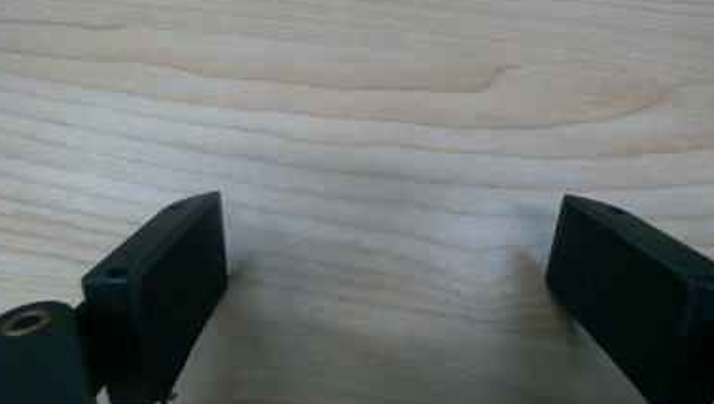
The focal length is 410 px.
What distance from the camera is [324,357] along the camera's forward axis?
0.105 metres

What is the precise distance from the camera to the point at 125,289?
59 millimetres

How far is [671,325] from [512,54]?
10.2 centimetres

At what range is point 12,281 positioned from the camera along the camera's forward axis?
110mm

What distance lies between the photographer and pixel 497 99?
132 mm

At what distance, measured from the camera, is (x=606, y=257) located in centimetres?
7.7

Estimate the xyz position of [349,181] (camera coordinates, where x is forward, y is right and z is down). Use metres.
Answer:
(0.121, -0.002, -0.006)

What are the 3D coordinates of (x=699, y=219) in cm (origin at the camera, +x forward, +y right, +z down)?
(11.7, 9.6, 0.5)

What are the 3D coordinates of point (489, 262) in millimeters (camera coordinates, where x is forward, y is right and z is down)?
(113, 36, 16)

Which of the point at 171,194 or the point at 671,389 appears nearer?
the point at 671,389

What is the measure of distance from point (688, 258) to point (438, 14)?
4.45 inches

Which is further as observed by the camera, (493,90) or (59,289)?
(493,90)

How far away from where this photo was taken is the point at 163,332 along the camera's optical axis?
0.068 metres

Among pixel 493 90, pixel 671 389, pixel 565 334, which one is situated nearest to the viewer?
pixel 671 389

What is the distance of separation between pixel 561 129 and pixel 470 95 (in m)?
0.029

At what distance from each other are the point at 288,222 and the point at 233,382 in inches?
1.70

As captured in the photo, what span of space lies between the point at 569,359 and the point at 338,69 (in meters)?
0.107

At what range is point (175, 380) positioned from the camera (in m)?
0.072

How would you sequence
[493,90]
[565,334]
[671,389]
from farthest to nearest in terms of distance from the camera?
[493,90] > [565,334] > [671,389]

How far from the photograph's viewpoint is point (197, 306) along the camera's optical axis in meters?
0.079

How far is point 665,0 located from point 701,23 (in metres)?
0.014

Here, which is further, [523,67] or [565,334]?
[523,67]

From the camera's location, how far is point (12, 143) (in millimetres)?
125
